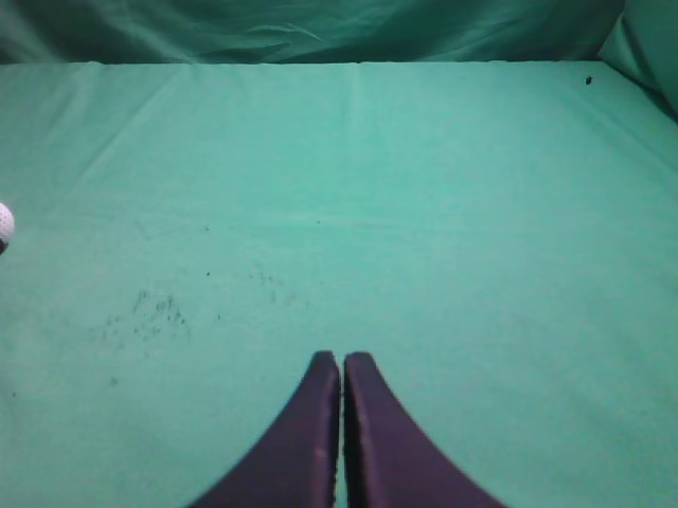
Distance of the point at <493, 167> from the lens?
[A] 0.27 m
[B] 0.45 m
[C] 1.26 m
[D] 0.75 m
B
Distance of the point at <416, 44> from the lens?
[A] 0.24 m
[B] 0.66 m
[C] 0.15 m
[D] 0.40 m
B
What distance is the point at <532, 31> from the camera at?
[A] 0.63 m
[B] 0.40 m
A
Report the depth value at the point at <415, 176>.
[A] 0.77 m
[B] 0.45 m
B
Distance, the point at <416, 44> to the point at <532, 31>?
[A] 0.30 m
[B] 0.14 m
B
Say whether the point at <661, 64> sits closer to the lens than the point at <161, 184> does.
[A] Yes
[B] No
B
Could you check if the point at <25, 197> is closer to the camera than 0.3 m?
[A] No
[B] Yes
A
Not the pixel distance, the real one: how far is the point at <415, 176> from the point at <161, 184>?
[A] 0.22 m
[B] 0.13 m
A
